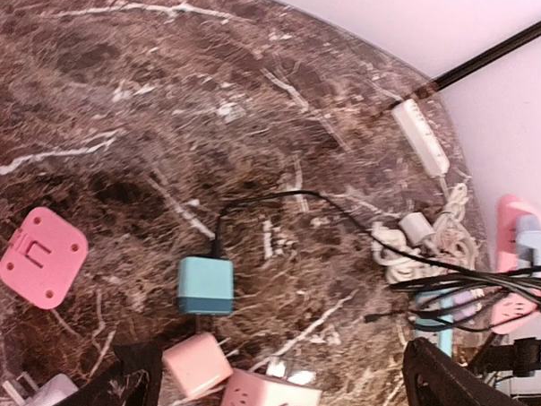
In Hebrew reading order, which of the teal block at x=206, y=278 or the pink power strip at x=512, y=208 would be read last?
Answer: the teal block
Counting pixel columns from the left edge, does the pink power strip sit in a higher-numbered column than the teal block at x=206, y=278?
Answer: yes
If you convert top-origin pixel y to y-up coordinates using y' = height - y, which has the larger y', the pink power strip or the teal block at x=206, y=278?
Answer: the pink power strip
